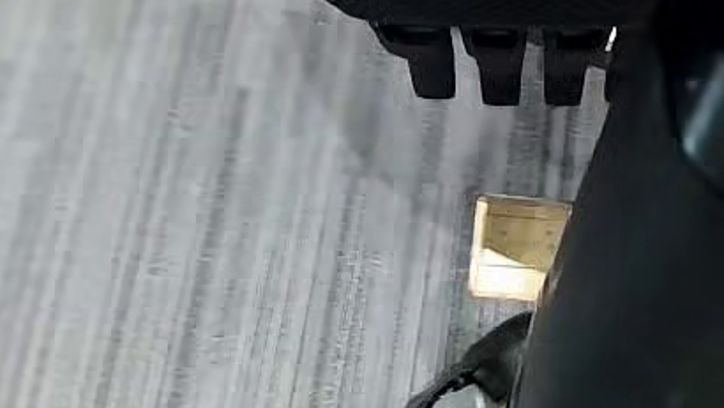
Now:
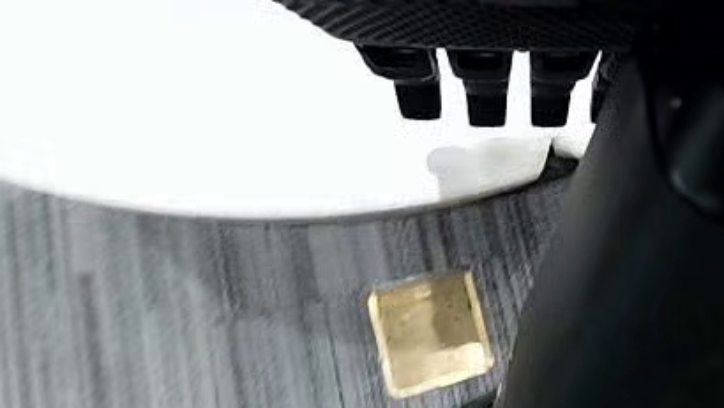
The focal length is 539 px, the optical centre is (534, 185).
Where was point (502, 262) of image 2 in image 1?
hidden
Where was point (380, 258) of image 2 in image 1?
[501, 168]
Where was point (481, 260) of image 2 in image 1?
hidden
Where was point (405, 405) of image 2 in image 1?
[480, 303]
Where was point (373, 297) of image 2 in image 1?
[482, 202]
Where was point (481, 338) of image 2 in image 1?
hidden
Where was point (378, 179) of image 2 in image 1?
hidden
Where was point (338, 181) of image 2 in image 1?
hidden
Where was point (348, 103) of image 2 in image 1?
out of view
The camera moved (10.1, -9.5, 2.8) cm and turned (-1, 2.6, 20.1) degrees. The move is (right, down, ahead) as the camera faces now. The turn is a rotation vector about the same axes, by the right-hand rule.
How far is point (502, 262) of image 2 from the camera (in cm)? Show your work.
In image 1: hidden, so can't triangulate
Depth by eye: about 62.2 cm
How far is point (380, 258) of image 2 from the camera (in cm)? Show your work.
In image 1: (501, 168)
Lens distortion: small
With the camera's turn undone = (501, 168) rotated by (1, -2.6, -20.1) degrees = (471, 175)
Parallax in x = 471 - 380 = 91 px
Pixels from centre = 471 - 534 = -63 px
Depth = (focal length * move right - pixels from centre * move ahead) / parallax = (539 * 10.1 - (-63) * 2.8) / 91 = (5443.9 - (-176.4)) / 91 = 5620.3 / 91 = 61.8 cm
